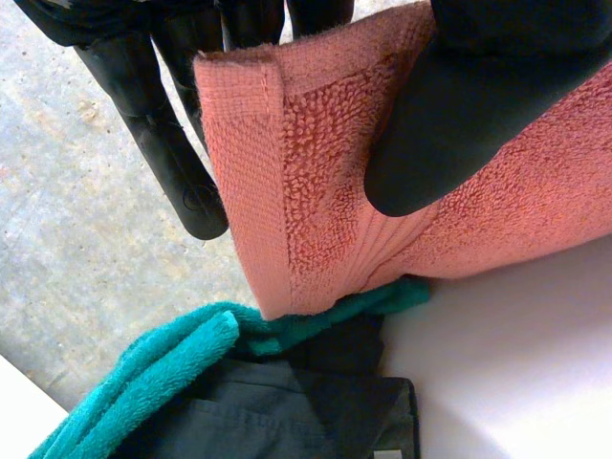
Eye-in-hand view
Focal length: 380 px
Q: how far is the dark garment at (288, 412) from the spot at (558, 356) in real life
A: 17.1 cm
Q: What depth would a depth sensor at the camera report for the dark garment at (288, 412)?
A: 25.4 cm
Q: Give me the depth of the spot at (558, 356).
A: 21.5 cm
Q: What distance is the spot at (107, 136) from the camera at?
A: 56.7 cm
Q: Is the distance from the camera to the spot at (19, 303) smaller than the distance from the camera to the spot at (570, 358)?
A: No
